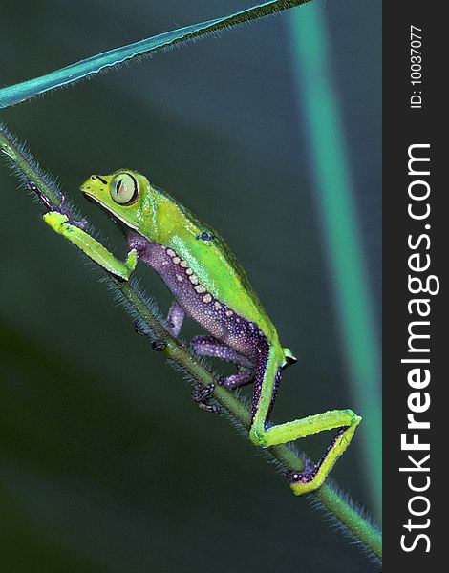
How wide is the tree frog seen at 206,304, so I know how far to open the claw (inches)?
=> 0.8
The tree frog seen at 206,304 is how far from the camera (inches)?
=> 9.3
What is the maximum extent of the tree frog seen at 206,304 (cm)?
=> 8.2
